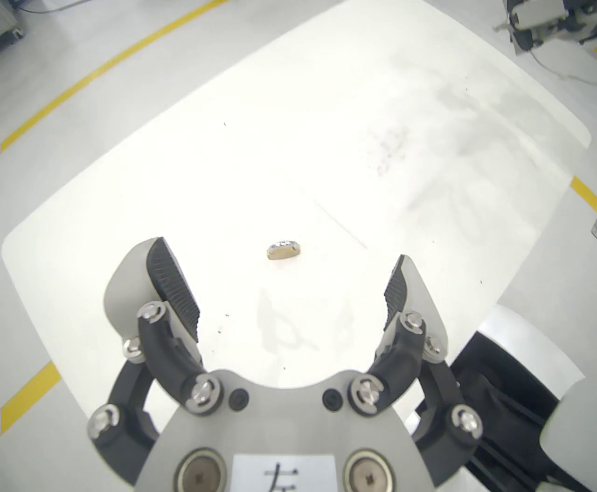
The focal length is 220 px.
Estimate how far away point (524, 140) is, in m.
0.380
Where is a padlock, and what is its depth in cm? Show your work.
Pixel: (282, 249)
Edges: (266, 253), (300, 246)
Size in the image = √((300 − 266)² + (253 − 246)²) = 35 px
Real size ≈ 4.6 cm
Distance = focal length × real size ÷ size in the image = 220 × 4.6 ÷ 35 = 28.9 cm
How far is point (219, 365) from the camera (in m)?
0.285
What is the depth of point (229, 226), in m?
0.329
